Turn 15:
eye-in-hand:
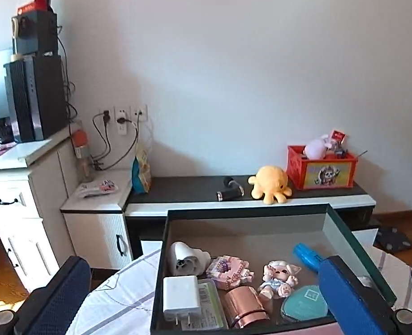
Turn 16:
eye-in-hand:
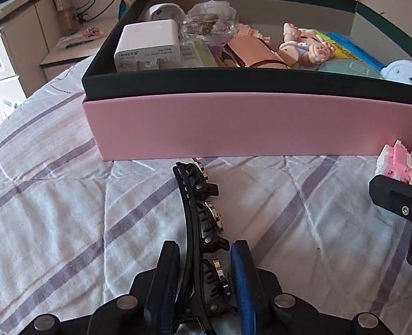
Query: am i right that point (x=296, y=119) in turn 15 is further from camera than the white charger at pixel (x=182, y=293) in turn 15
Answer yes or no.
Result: yes
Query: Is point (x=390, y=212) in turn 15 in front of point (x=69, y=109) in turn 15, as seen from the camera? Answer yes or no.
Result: no
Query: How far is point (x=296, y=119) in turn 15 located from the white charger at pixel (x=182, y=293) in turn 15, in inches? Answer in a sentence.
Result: As the crow flies, point (x=296, y=119) in turn 15 to the white charger at pixel (x=182, y=293) in turn 15 is 50.4 inches.
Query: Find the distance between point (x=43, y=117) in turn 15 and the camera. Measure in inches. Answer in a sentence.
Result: Point (x=43, y=117) in turn 15 has a depth from the camera of 40.3 inches.
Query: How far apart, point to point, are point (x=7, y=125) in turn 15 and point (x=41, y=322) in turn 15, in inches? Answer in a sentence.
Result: Going straight from point (x=7, y=125) in turn 15 to point (x=41, y=322) in turn 15 covers 61.5 inches.
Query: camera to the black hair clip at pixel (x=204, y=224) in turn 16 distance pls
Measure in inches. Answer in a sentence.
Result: The black hair clip at pixel (x=204, y=224) in turn 16 has a depth from the camera of 5.0 inches.
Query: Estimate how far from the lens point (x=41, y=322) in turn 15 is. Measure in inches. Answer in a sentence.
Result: From the lens, point (x=41, y=322) in turn 15 is about 2.5 inches away.
